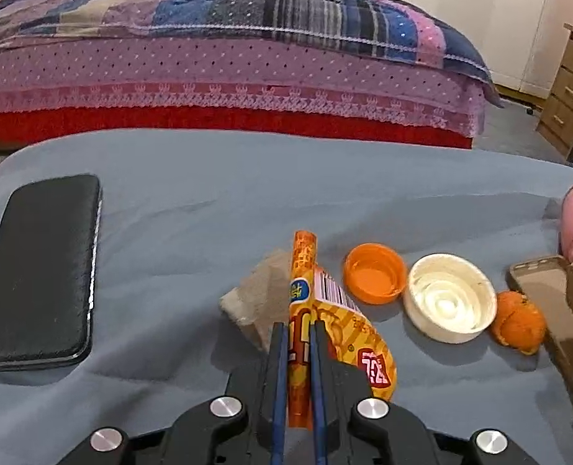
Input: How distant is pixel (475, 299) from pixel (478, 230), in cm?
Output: 8.4 cm.
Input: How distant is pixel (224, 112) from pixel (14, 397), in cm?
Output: 101.9 cm.
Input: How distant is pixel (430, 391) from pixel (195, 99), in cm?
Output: 103.7 cm.
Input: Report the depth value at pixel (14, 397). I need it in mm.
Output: 149 mm.
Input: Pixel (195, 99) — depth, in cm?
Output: 104.2 cm.
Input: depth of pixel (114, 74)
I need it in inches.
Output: 38.3 in.
